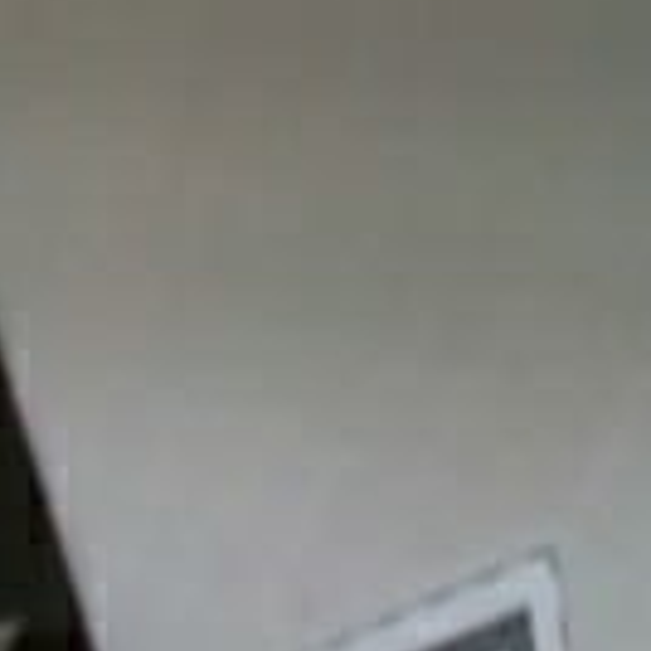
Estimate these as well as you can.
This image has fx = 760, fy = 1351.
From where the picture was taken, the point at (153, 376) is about 7 centimetres away.
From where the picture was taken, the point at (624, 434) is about 7 centimetres away.
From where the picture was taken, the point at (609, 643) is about 7 centimetres away.
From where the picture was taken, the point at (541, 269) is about 6 centimetres away.
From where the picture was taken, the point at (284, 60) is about 6 centimetres away.
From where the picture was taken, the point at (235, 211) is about 6 centimetres away.
